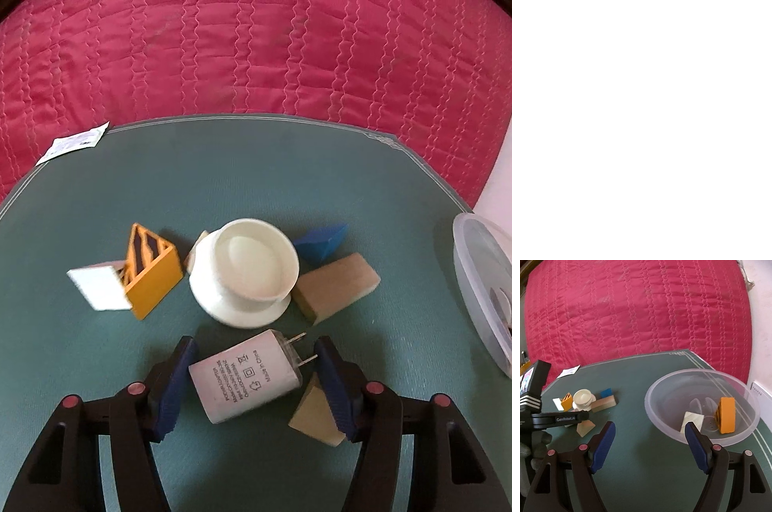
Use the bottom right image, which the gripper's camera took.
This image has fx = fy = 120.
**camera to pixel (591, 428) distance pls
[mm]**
Around 211 mm.

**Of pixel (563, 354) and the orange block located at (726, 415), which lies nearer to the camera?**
Closer: the orange block located at (726, 415)

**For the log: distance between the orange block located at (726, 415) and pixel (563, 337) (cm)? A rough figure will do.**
Somewhere around 86 cm.

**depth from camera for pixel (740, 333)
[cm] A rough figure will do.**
Estimated at 52 cm.

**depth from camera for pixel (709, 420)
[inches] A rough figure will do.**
Somewhere near 7 in.

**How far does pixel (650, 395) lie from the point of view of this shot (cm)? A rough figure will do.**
22 cm from the camera.

